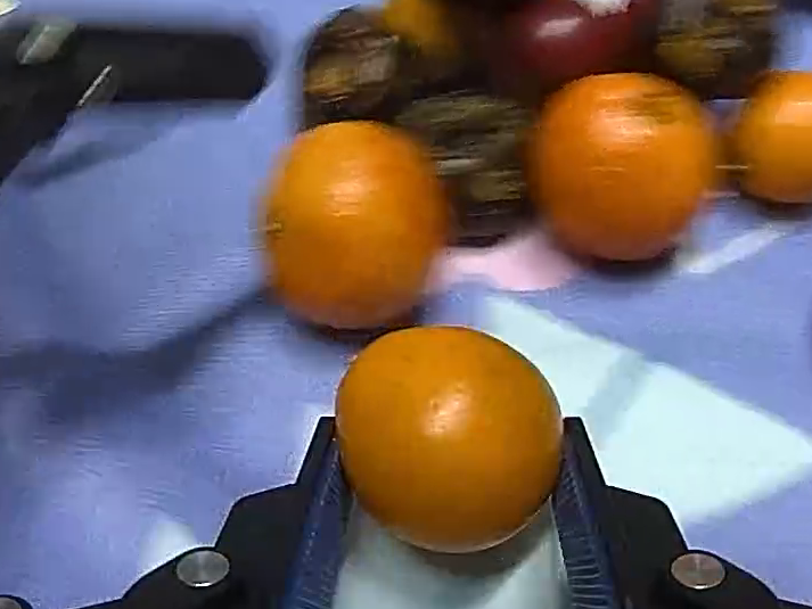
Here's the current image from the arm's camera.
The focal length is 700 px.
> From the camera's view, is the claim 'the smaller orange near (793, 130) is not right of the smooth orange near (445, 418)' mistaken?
yes
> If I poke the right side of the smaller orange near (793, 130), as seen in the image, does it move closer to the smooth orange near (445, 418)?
yes
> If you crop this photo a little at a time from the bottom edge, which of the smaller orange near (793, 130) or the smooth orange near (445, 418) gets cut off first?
the smooth orange
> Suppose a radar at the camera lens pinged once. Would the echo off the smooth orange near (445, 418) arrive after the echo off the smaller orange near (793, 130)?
no
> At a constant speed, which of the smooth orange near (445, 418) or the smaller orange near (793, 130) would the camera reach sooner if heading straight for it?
the smooth orange
